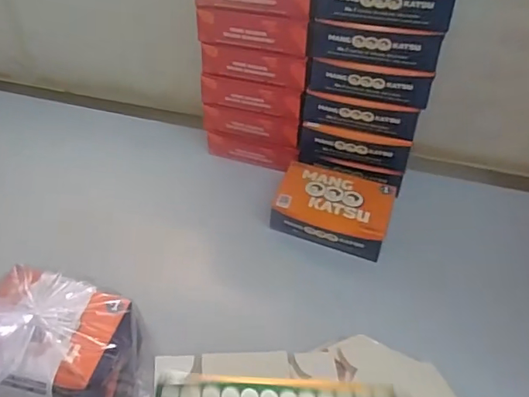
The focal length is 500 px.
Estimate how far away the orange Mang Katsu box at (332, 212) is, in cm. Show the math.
Endpoints: (275, 191), (388, 226)
Real size: about 18.8 cm
Size in the image = sqrt((388 - 275)^2 + (226 - 191)^2) = 118 px
Distance = focal length * real size / size in the image = 500 * 18.8 / 118 = 79.7 cm
